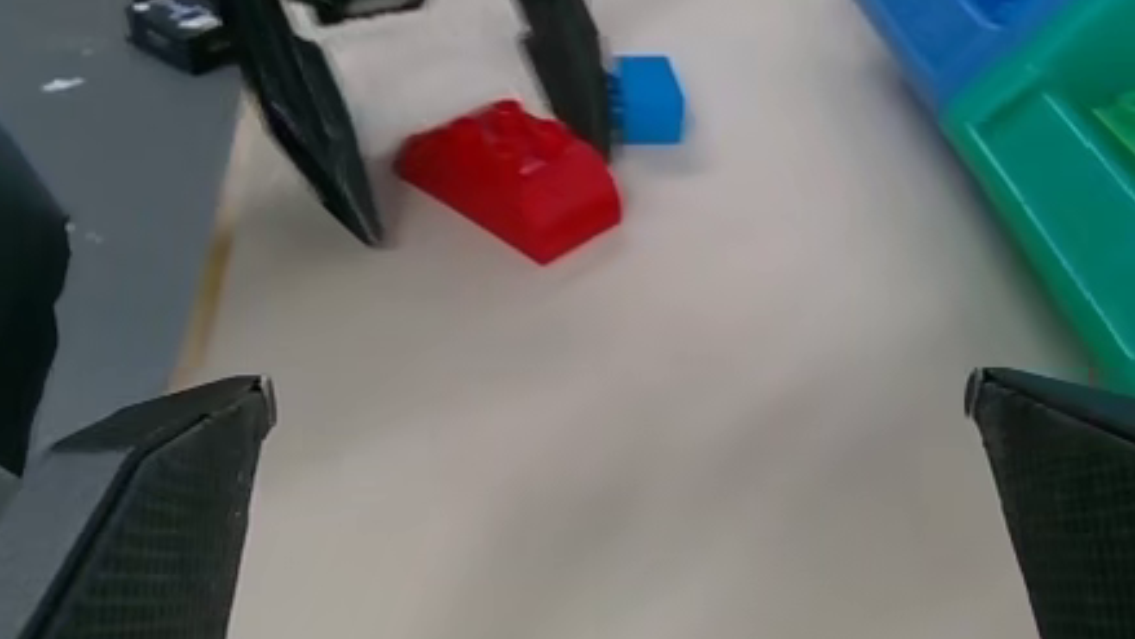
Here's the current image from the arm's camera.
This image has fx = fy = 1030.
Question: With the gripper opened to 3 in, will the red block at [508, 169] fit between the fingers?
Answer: Yes.

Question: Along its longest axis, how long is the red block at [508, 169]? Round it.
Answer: 2 in.

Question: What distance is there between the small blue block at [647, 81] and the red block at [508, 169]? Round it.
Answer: 3 in.

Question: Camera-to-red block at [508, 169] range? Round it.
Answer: 10 in.

